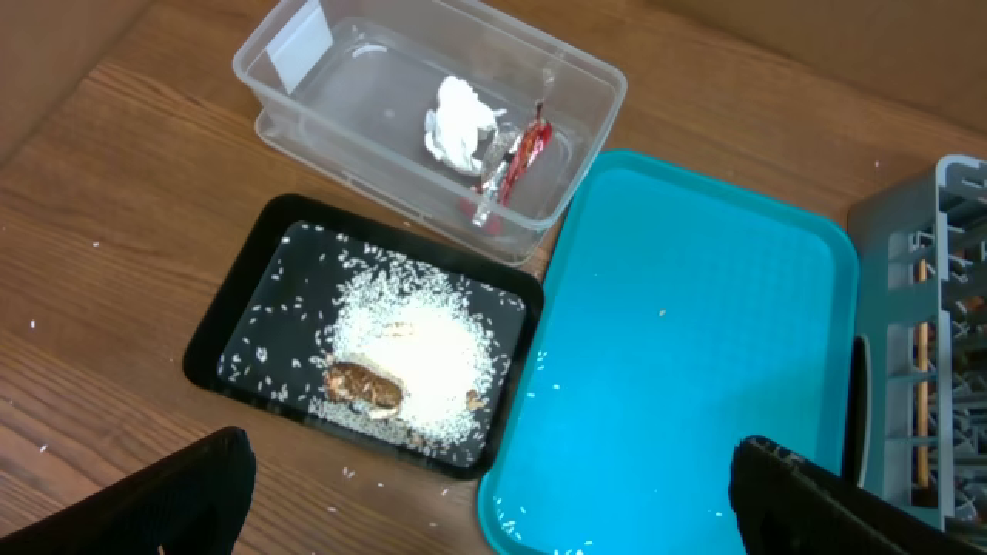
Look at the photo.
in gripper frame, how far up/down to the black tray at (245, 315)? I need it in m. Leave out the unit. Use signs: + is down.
0.155
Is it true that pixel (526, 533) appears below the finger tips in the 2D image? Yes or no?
yes
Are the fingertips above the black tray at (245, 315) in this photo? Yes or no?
no
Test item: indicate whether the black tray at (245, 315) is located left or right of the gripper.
left
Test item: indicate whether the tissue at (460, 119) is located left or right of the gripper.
left
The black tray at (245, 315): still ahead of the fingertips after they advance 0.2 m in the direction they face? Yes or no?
yes
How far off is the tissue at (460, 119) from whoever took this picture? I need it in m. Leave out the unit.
0.492
